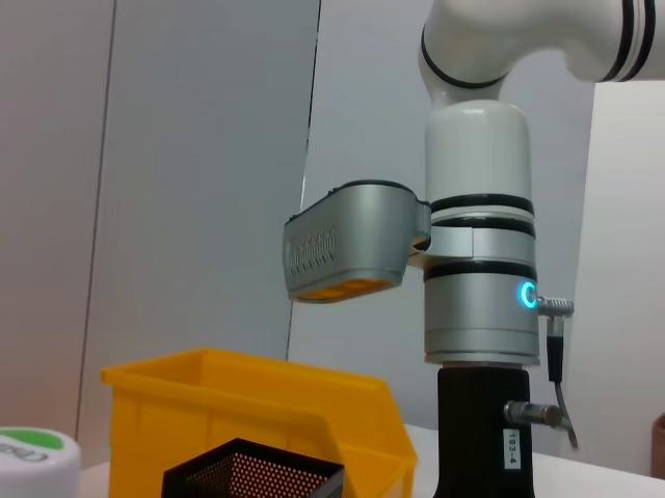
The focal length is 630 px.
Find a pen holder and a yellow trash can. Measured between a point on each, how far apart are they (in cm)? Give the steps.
Pen holder: pixel (255, 476), depth ≈ 37.3 cm
Yellow trash can: pixel (260, 415), depth ≈ 43.0 cm
Offset across the image ≈ 2.1 cm
Depth offset = 43.0 - 37.3 = 5.7 cm
Total distance = √(offset across the image² + depth offset²) = √(2.1² + 5.7²) = 6.1 cm
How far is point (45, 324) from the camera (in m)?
0.53
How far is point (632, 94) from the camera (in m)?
2.50
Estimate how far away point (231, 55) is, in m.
0.75
